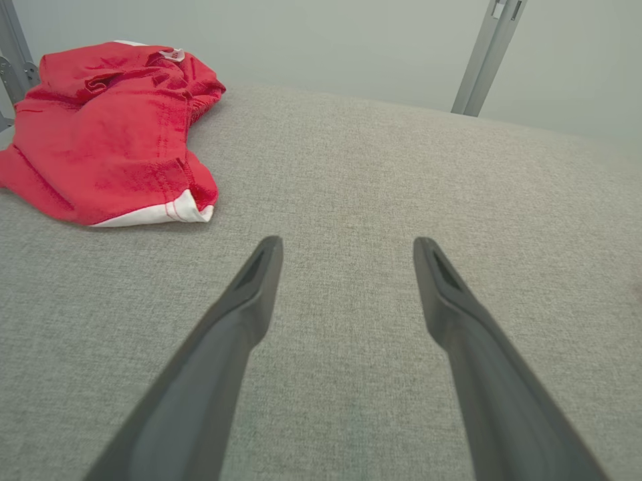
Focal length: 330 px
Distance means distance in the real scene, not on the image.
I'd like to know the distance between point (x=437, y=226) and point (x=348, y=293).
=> Straight line: 89mm.
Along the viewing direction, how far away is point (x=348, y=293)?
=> The camera is 186mm from point (x=348, y=293).
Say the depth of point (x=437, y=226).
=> The camera is 229mm from point (x=437, y=226).
